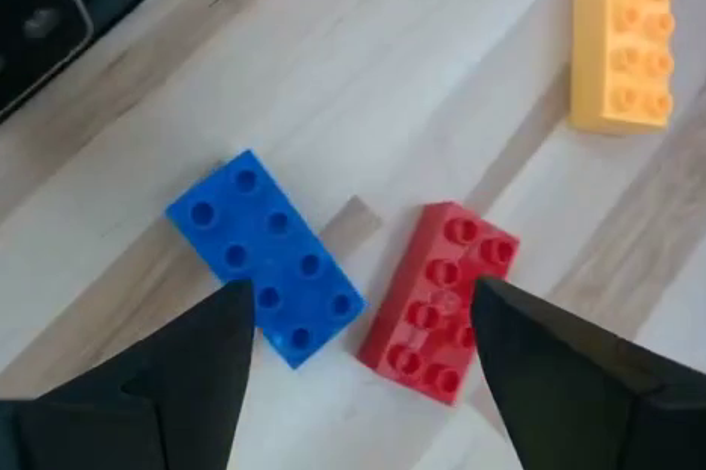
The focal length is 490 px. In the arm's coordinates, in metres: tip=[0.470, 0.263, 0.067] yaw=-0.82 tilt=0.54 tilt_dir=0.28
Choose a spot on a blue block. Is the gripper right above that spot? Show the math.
Blue block: pixel (265, 256)
Going straight down, the gripper lands at: (314, 292)
Gap right in the picture ≈ -0.015 m
Gap up in the picture ≈ 0.011 m
Picture right, in the arm's axes = (cos(yaw), sin(yaw)) = (cos(-0.82), sin(-0.82)) = (0.682, -0.731)
Picture up, in the arm's axes = (-sin(yaw), cos(yaw)) = (0.731, 0.682)
Move = gap right × picture right + gap up × picture up = -0.015 × (0.682, -0.731) + 0.011 × (0.731, 0.682) = (-0.002, 0.018) m
Goal = tip + move = (0.470, 0.263) + (-0.002, 0.018) = (0.468, 0.281) m
Distance to move = √((-0.002)² + 0.018²) = 0.018 m
Lined up (within 0.02 m)? 0.018 < 0.02, so yes
